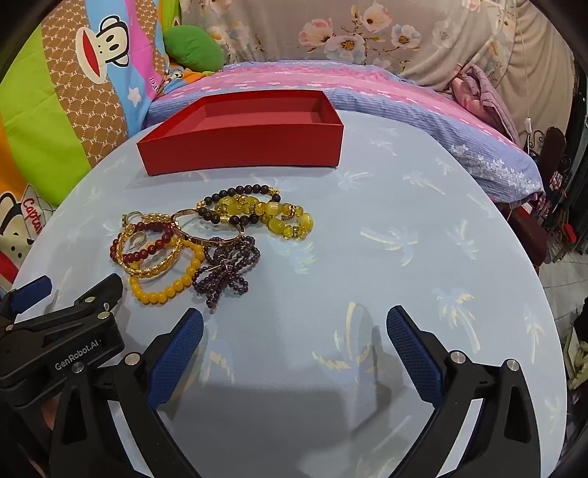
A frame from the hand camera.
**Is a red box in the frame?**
Yes

